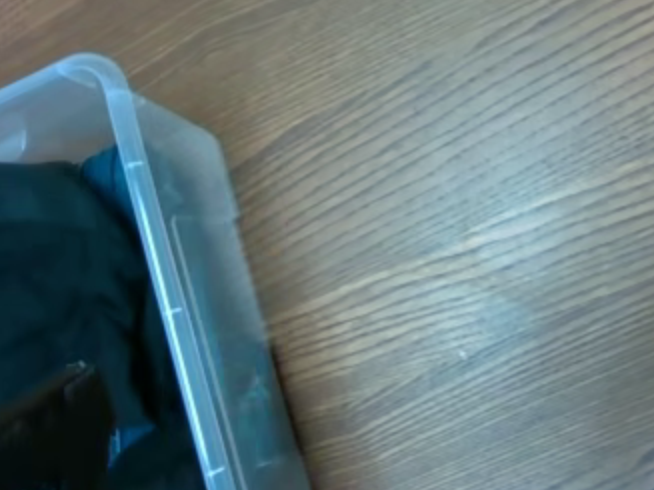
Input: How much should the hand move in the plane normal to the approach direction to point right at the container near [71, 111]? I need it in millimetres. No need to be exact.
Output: left 207 millimetres, down 61 millimetres
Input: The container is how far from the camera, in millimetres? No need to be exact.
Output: 390 millimetres
